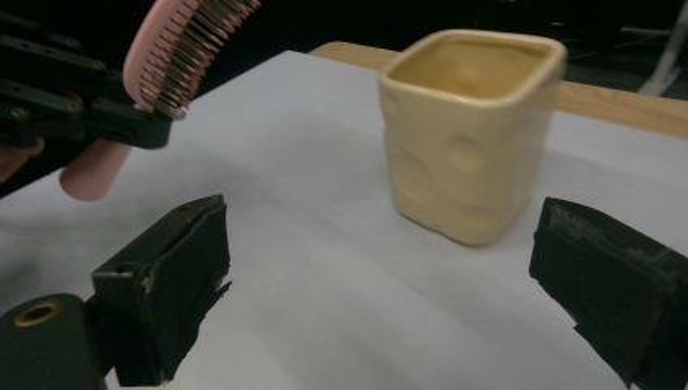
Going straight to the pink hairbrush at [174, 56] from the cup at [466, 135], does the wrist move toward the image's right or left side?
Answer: left
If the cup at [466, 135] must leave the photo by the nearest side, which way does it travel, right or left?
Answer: right
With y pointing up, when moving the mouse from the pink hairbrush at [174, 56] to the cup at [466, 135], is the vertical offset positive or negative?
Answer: negative
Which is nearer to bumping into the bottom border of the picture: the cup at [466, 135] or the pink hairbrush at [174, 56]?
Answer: the cup
